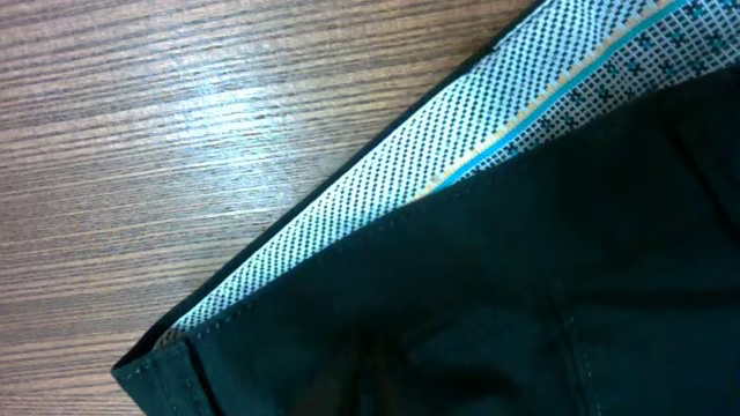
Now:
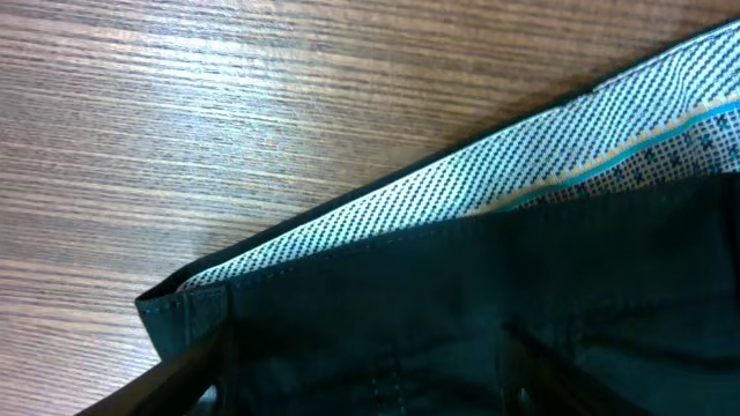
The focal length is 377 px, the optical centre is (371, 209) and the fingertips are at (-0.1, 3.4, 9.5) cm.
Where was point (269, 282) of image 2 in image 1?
[230, 324]
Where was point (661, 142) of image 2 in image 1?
[584, 80]
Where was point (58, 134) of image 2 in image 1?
[36, 226]
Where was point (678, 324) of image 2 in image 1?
[664, 263]
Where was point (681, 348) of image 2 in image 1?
[677, 287]
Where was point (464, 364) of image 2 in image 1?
[451, 352]
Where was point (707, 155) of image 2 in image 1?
[639, 79]
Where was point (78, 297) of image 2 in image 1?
[92, 363]
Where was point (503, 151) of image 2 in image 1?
[423, 133]
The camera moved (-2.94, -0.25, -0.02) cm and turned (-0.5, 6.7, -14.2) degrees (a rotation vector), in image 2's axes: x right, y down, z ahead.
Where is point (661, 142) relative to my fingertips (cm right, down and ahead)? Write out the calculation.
Same point in image 1: (584, 80)
Lens distortion: small
Without the rotation = (584, 80) rotated by (0.5, -6.7, 14.2) degrees = (553, 132)
Disparity in x = 553 − 661 = -108 px
Pixels from centre = 553 − 371 = 182 px
Depth = (focal length × move right − pixels from centre × move ahead) / disparity = (377 × (-2.94) − 182 × (-0.02)) / (-108) = (-1108.38 − (-3.64)) / (-108) = -1104.74 / (-108) = 10.2 cm
Right of the camera ≈ 8.0 cm
Down from the camera ≈ -1.8 cm
Offset = (right, down, depth) − fingertips = (8.0, -1.8, 10.2) − (-0.1, 3.4, 9.5) = (8.1, -5.2, 0.7) cm
Between the fingers? no
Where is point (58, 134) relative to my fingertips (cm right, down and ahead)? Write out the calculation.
Same point in image 1: (36, 226)
Lens distortion: small
Without the rotation = (36, 226) rotated by (0.5, -6.7, 14.2) degrees = (-45, 126)
Disparity in x = -45 − 58 = -103 px
Pixels from centre = -45 − 371 = -416 px
Depth = (focal length × move right − pixels from centre × move ahead) / disparity = (377 × (-2.94) − (-416) × (-0.02)) / (-103) = (-1108.38 − 8.32) / (-103) = -1116.7 / (-103) = 10.8 cm
Right of the camera ≈ -9.1 cm
Down from the camera ≈ -2.2 cm
Offset = (right, down, depth) − fingertips = (-9.1, -2.2, 10.8) − (-0.1, 3.4, 9.5) = (-9.0, -5.6, 1.3) cm
Between the fingers? no
